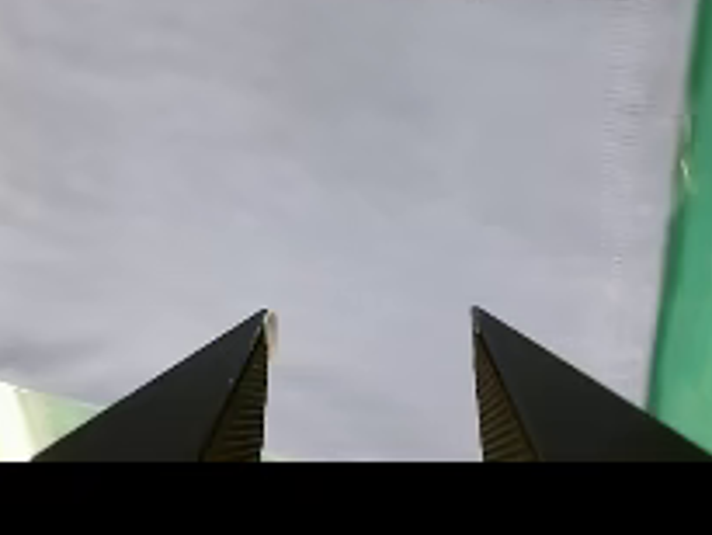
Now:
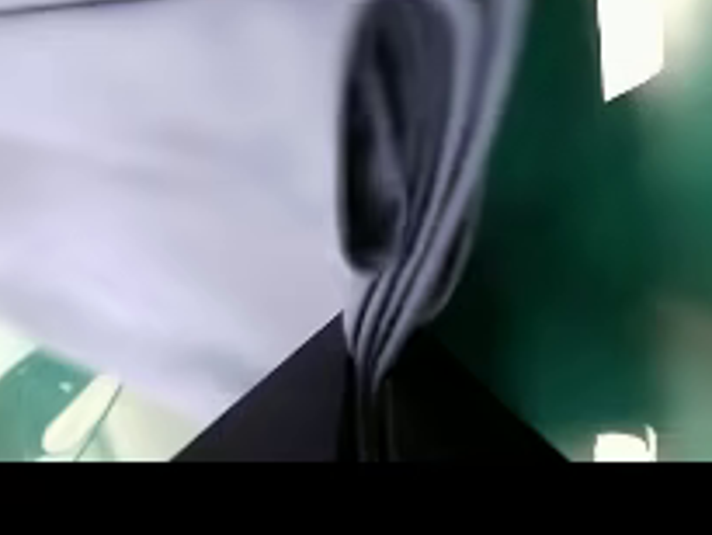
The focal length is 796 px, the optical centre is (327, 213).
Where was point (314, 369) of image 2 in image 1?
on the gripper
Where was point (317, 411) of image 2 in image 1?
on the gripper
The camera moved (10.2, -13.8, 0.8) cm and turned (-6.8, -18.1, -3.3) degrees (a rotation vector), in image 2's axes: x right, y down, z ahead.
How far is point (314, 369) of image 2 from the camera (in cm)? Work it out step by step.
Same point in image 1: it moves with the camera, so can't triangulate
Estimated depth ≈ 13.4 cm
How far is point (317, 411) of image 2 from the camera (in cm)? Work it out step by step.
Same point in image 1: it moves with the camera, so can't triangulate
Estimated depth ≈ 11.8 cm
